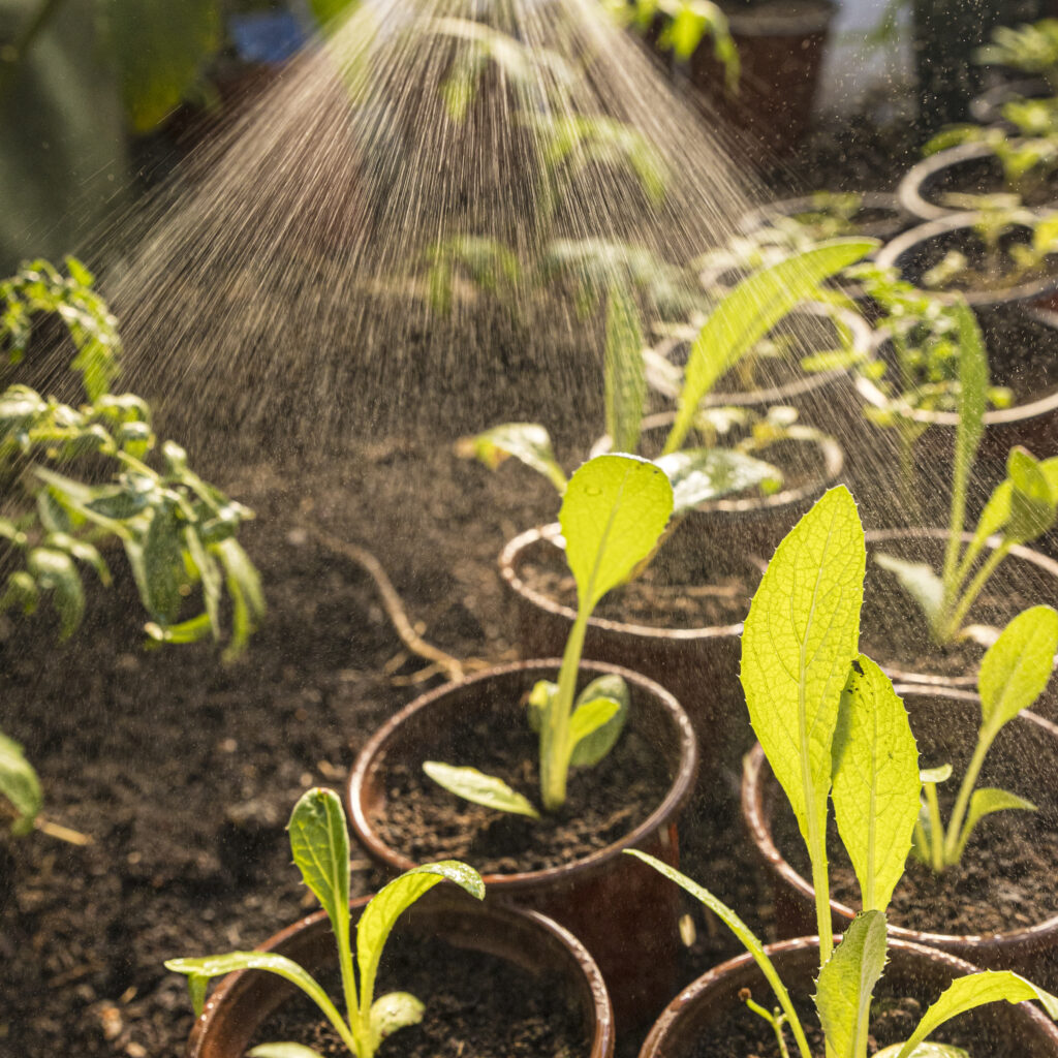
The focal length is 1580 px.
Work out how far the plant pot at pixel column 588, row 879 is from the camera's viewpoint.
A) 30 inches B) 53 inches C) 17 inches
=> C)
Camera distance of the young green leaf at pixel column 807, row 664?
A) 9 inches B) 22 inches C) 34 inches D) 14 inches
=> D)
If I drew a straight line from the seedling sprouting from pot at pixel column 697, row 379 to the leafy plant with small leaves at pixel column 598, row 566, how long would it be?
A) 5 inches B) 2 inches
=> A)
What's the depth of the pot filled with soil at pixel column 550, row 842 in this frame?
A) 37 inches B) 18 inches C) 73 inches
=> B)
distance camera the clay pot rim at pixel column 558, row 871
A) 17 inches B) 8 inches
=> A)
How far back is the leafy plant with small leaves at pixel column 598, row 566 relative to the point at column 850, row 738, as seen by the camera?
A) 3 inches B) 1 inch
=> A)
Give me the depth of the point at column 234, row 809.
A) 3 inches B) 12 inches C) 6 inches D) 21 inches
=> D)
